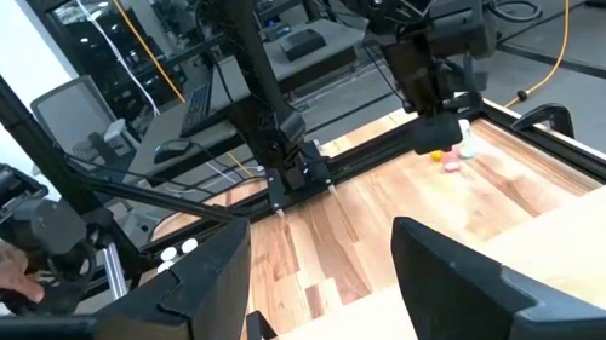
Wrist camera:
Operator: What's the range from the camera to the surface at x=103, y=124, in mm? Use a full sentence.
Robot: Seen from the camera, the surface at x=103, y=124 lies at a depth of 2622mm.
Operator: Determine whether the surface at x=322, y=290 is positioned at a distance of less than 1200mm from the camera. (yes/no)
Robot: Yes.
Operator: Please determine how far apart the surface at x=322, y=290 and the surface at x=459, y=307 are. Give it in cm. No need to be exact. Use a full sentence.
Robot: A string stretched from the surface at x=322, y=290 to the surface at x=459, y=307 would measure 49cm.
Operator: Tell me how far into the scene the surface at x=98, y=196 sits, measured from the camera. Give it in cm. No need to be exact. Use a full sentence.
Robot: The range from the camera to the surface at x=98, y=196 is 69cm.
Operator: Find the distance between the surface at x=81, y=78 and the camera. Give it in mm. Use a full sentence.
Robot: Along the camera's viewing axis, the surface at x=81, y=78 is 2571mm out.
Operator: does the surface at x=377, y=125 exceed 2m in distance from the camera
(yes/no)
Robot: No.
